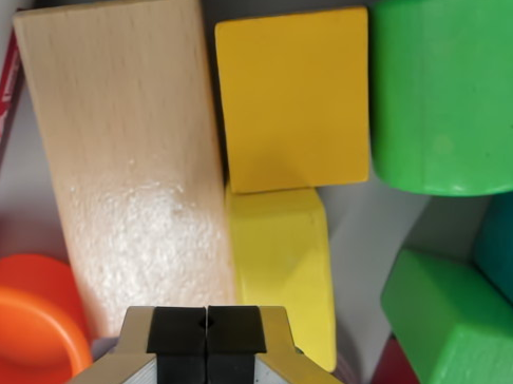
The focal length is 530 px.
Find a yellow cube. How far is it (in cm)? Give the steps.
Location: (293, 69)
Opposite edges: (290, 14), (306, 186)
Size in the image = √((306 − 290)² + (186 − 14)²) = 173 px
Physical size ≈ 4.0 cm
Depth = focal length × physical size ÷ size in the image = 530 × 4.0 ÷ 173 = 12.3 cm
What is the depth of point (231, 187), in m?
0.130
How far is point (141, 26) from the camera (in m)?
0.128
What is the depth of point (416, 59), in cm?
11.8
